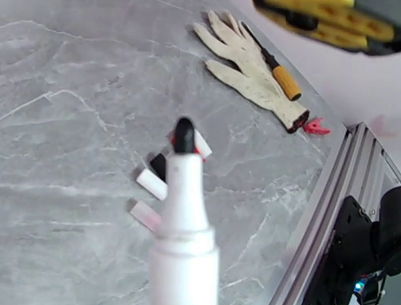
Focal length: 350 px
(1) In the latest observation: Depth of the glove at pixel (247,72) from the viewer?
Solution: 0.464 meters
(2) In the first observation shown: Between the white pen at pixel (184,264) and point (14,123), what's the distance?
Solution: 0.272 meters
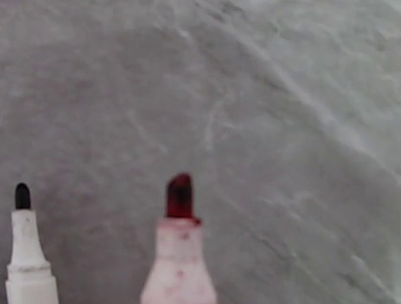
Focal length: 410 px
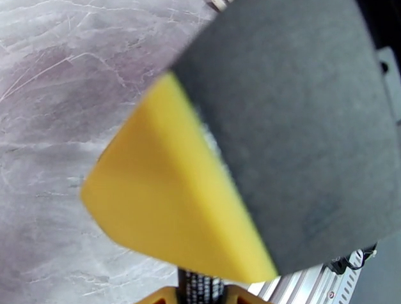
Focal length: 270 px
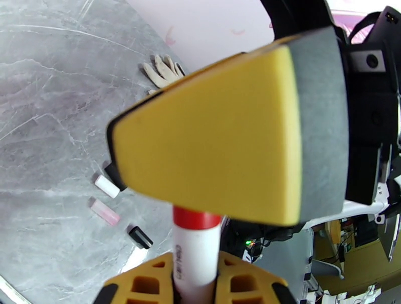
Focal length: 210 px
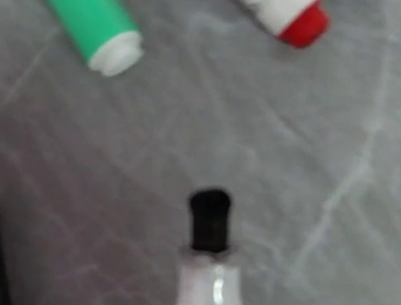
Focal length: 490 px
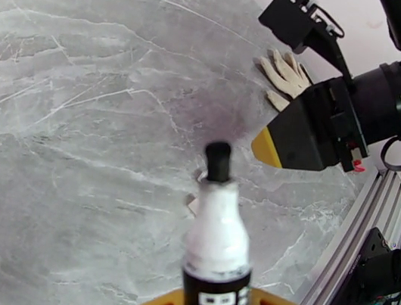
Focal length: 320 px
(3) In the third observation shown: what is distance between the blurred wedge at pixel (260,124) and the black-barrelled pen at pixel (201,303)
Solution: 0.067 meters
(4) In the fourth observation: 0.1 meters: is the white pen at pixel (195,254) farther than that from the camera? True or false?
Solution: false
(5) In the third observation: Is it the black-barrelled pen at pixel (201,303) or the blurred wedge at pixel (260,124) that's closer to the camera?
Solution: the blurred wedge
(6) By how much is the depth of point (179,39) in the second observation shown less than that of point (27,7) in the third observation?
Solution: 0.106 meters
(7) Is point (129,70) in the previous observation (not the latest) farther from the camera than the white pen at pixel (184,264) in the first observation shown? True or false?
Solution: true
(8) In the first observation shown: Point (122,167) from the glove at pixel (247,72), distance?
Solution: 0.236 meters
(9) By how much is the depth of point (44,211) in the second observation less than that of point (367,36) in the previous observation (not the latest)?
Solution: 0.030 meters
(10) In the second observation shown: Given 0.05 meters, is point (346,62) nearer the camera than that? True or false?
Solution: false
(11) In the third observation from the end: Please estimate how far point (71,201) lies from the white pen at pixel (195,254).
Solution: 0.210 meters
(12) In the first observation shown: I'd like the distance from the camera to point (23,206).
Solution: 0.250 meters
